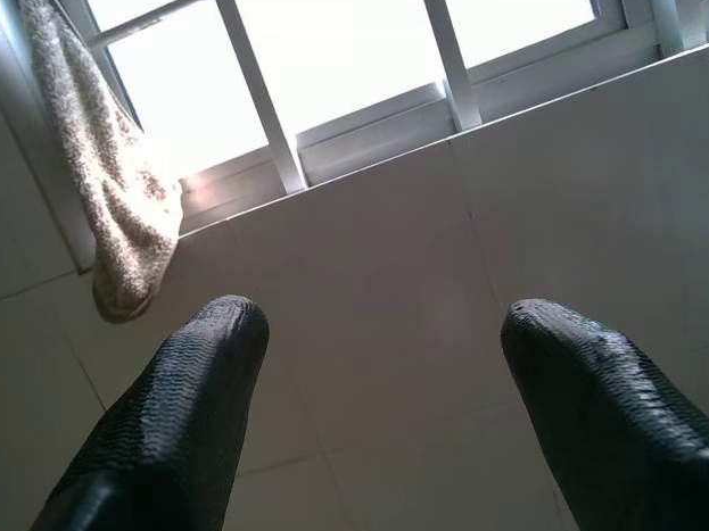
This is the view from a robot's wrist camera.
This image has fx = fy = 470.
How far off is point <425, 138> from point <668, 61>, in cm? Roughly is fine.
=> Around 19 centimeters.
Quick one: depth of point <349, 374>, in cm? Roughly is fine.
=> I'd estimate 41 centimeters.
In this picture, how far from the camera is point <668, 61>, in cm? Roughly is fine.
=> About 33 centimeters from the camera.
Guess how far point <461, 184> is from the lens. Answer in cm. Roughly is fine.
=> It's roughly 36 centimeters from the lens.
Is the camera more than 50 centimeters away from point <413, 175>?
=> no
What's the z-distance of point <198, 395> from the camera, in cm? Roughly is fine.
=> It's roughly 7 centimeters from the lens.
